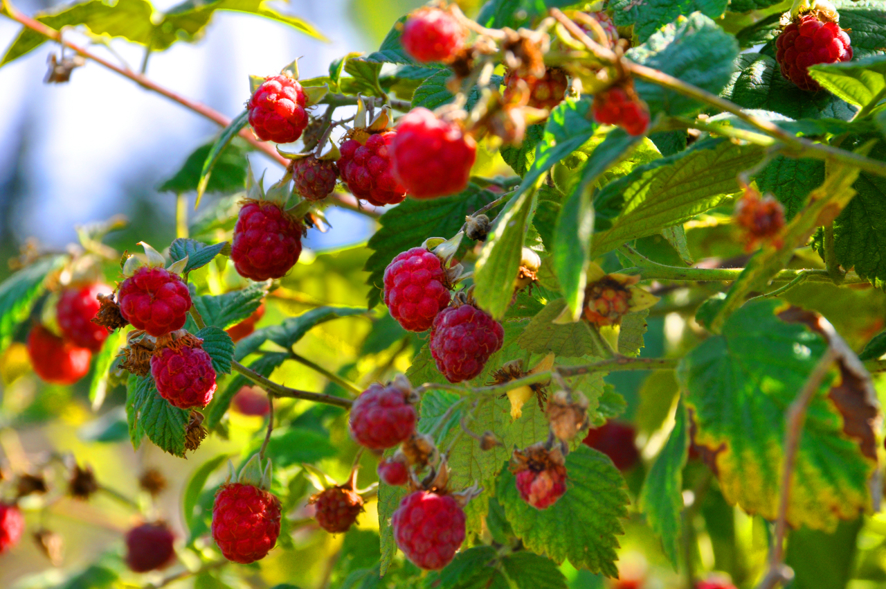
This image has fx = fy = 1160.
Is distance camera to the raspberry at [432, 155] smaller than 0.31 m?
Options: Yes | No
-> Yes
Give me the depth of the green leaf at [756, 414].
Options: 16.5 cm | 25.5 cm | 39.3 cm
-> 25.5 cm
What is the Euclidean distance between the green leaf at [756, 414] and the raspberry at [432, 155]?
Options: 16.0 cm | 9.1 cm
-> 9.1 cm
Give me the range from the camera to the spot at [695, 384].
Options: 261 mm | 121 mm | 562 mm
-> 261 mm
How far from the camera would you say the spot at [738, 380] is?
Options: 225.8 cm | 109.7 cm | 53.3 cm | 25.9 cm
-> 25.9 cm
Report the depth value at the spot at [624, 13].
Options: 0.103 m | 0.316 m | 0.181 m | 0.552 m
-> 0.316 m
